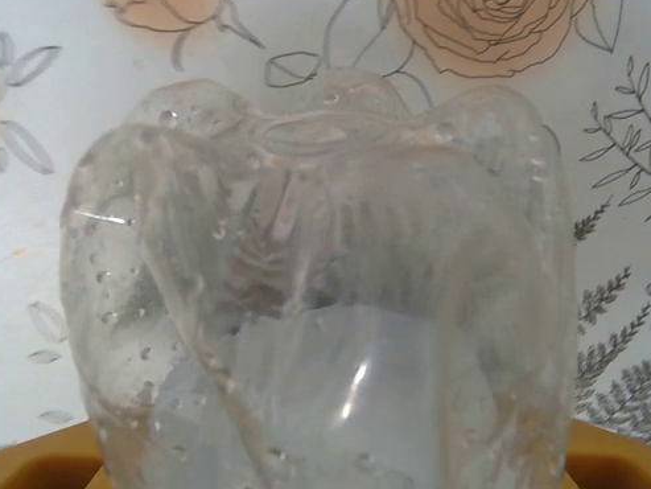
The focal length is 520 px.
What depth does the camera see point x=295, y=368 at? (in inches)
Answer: Approximately 2.4 in
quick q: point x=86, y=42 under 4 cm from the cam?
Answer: Nope
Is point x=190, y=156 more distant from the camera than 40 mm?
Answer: Yep
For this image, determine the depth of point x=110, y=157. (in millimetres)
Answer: Approximately 91 mm
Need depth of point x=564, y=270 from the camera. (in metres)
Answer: Approximately 0.114 m
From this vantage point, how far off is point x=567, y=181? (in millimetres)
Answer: Approximately 107 mm
